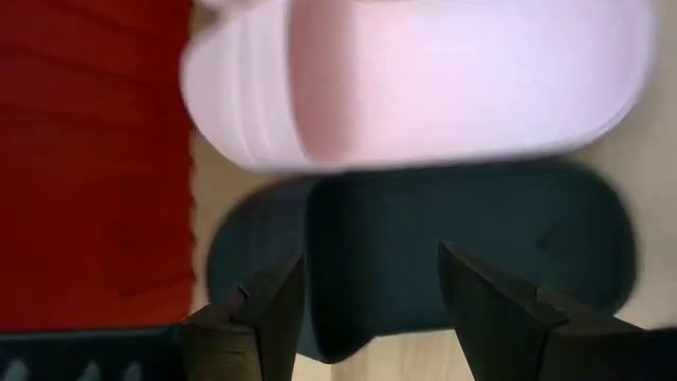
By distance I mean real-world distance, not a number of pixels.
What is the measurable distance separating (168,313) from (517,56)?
296mm

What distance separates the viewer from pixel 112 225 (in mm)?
230

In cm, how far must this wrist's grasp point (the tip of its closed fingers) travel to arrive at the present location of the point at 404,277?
6.9

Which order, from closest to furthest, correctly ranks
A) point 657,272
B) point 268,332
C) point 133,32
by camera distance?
point 268,332, point 657,272, point 133,32

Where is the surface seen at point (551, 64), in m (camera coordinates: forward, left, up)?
(0.132, -0.082, 0.051)

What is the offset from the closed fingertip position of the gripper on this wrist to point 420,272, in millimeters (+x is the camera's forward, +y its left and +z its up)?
(58, -29, -19)

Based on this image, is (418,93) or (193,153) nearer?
(418,93)

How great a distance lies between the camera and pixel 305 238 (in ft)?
0.564

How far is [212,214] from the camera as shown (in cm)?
27.6

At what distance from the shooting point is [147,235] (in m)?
0.254

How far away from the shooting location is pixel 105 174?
0.224m

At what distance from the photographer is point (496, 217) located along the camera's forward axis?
15.2cm

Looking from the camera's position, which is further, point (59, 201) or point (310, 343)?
point (59, 201)

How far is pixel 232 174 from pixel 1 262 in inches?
5.37

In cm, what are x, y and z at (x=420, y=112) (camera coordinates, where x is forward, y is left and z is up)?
(15.8, -3.6, 3.7)

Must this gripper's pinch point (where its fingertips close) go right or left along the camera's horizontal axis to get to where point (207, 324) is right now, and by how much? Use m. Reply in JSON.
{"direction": "left", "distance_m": 0.033}

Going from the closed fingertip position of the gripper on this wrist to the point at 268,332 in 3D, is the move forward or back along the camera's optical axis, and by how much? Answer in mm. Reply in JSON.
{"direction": "back", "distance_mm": 45}

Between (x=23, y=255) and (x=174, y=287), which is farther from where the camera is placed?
(x=174, y=287)

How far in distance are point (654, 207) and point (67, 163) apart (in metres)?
0.300

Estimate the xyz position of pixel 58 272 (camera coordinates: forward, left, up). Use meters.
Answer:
(0.203, 0.169, -0.047)

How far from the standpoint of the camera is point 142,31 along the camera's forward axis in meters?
0.240

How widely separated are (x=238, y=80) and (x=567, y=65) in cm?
15.6

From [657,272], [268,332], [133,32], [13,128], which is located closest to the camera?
[268,332]

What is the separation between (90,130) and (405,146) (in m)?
0.197

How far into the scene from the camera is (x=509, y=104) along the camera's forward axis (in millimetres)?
140

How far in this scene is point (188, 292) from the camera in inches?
11.45

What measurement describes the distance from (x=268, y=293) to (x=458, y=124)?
116 millimetres
